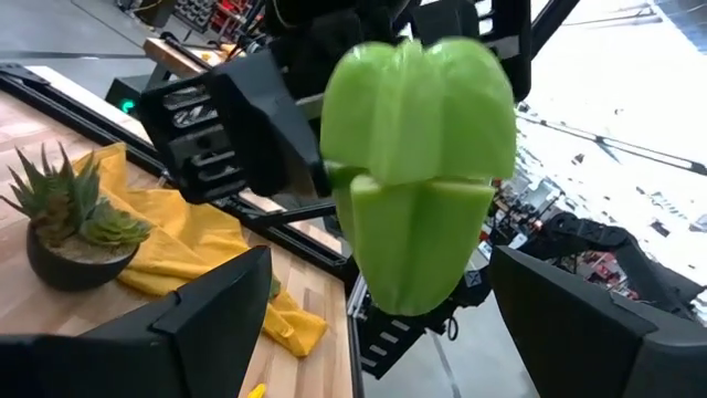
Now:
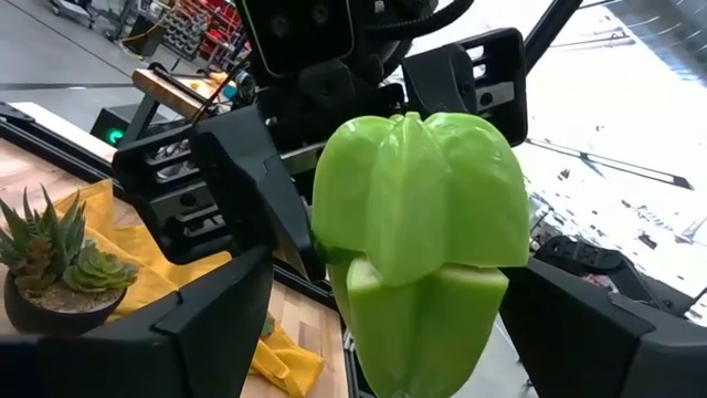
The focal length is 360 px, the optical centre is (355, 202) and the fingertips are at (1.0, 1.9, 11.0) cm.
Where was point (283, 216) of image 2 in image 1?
[293, 139]
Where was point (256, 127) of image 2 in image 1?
[270, 71]
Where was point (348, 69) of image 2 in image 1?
[358, 18]
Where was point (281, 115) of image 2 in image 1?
[292, 64]
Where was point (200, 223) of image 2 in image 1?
[215, 170]
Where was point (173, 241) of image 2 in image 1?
[190, 183]
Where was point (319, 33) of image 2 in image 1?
out of view
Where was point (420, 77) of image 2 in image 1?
[426, 27]
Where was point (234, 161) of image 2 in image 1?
[249, 101]
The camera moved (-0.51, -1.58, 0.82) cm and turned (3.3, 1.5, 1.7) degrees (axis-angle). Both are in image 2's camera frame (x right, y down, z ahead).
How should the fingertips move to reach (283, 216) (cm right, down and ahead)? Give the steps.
In image 1: (293, 139)
Lens distortion: small
Corrected for the turn = (293, 139) rotated by (-3.3, -1.5, -1.7) degrees = (282, 162)
Shift in y = 162 − 216 = -54 px
Pixels from centre = 162 − 202 = -40 px
Depth = (focal length × move down − pixels from centre × move ahead) ÷ shift = (360 × (-1.58) − (-40) × 0.82) ÷ (-54) = (-568.8 − (-32.8)) ÷ (-54) = -536 ÷ (-54) = 9.9 cm
Right of the camera = (x − centre x) × depth ÷ focal length = (283 − 355) × 9.9 ÷ 360 = -2.0 cm
Down from the camera = (y − centre y) × depth ÷ focal length = (216 − 202) × 9.9 ÷ 360 = 0.4 cm
Offset = (right, down, depth) − fingertips = (-2.0, 0.4, 9.9) − (1.0, 1.9, 11.0) = (-3.0, -1.5, -1.1) cm
Between the fingers? maybe
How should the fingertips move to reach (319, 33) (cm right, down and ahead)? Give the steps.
In image 1: out of view, so can't triangulate
Depth ≈ 15.4 cm
Right of the camera = (x − centre x) × depth ÷ focal length = (319 − 355) × 15.4 ÷ 360 = -1.5 cm
Down from the camera = (y − centre y) × depth ÷ focal length = (33 − 202) × 15.4 ÷ 360 = -7.2 cm
Offset = (right, down, depth) − fingertips = (-1.5, -7.2, 15.4) − (1.0, 1.9, 11.0) = (-2.5, -9.1, 4.4) cm
Between the fingers? no
